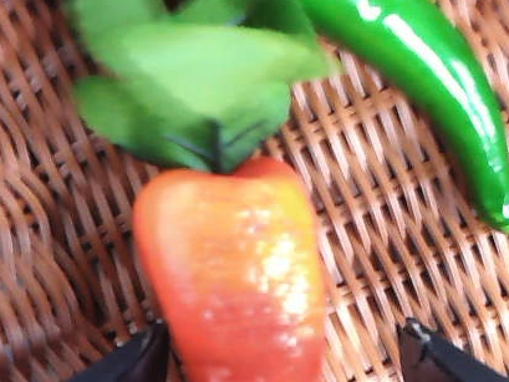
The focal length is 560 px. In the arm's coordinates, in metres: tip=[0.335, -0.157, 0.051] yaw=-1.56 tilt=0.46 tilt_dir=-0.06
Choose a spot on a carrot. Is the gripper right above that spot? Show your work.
Carrot: pixel (239, 322)
Where the gripper would land: (286, 345)
Error right in the picture ≈ -0.010 m
Error up in the picture ≈ 0.009 m
Picture right, in the arm's axes = (cos(yaw), sin(yaw)) = (cos(-1.56), sin(-1.56)) = (0.011, -1.000)
Picture up, in the arm's axes = (-sin(yaw), cos(yaw)) = (1.000, 0.011)
Move = error right × picture right + error up × picture up = -0.010 × (0.011, -1.000) + 0.009 × (1.000, 0.011) = (0.009, 0.010) m
New position = tip + move = (0.335, -0.157) + (0.009, 0.010) = (0.344, -0.147) m
Distance to move = √(0.009² + 0.010²) = 0.013 m
Lined up (within 0.02 m)? 0.013 < 0.02, so yes
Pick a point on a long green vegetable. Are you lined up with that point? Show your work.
Long green vegetable: pixel (401, 37)
Where the gripper would land: (286, 345)
Error right in the picture ≈ 0.028 m
Error up in the picture ≈ 0.075 m
Picture right, in the arm's axes = (cos(yaw), sin(yaw)) = (cos(-1.56), sin(-1.56)) = (0.011, -1.000)
Picture up, in the arm's axes = (-sin(yaw), cos(yaw)) = (1.000, 0.011)
Move = error right × picture right + error up × picture up = 0.028 × (0.011, -1.000) + 0.075 × (1.000, 0.011) = (0.075, -0.027) m
New position = tip + move = (0.335, -0.157) + (0.075, -0.027) = (0.410, -0.184) m
Distance to move = √(0.075² + (-0.027)²) = 0.080 m
Lined up (within 0.02 m)? 0.080 ≥ 0.02, so no
